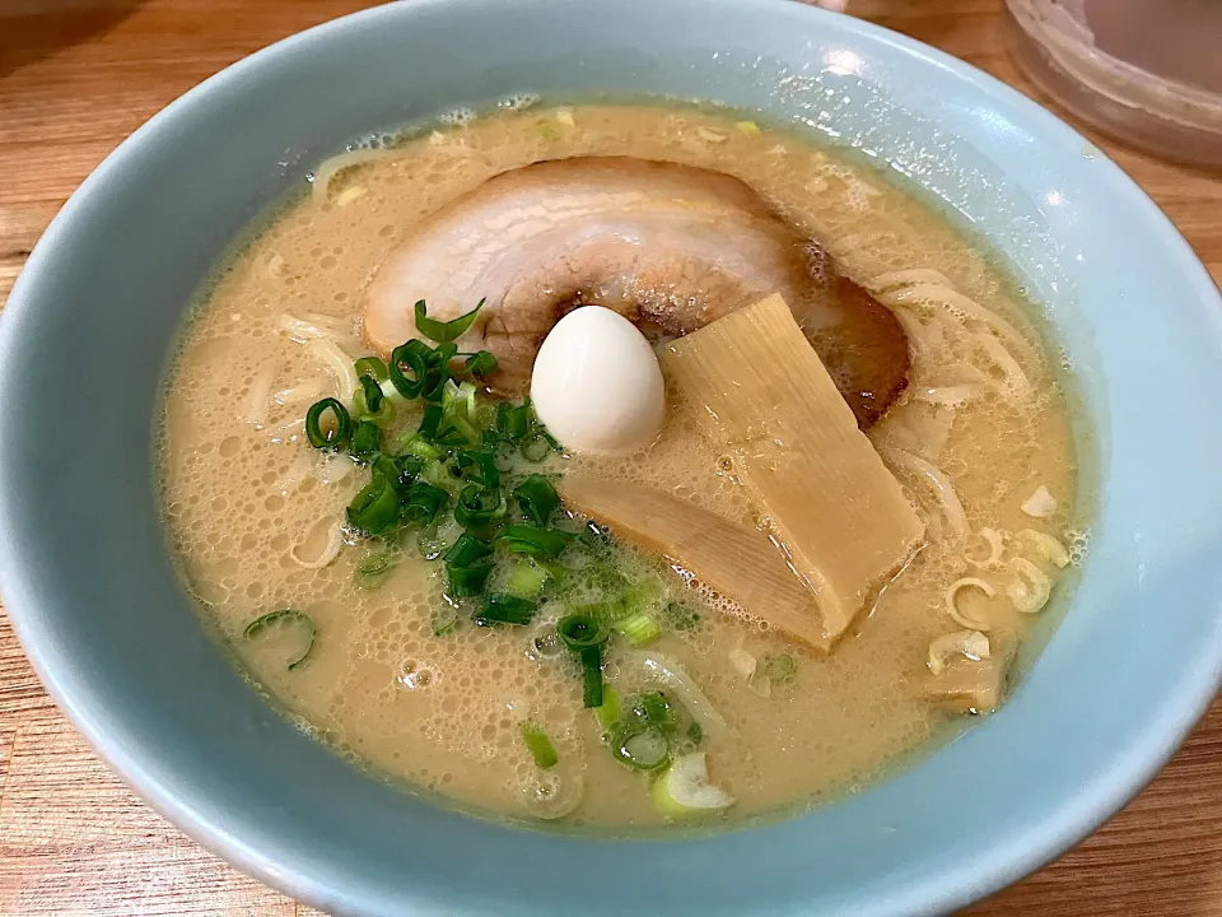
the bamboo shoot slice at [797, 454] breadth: 2.4 centimeters
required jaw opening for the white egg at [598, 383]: 2.6 centimeters
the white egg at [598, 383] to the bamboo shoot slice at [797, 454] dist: 4.0 centimeters
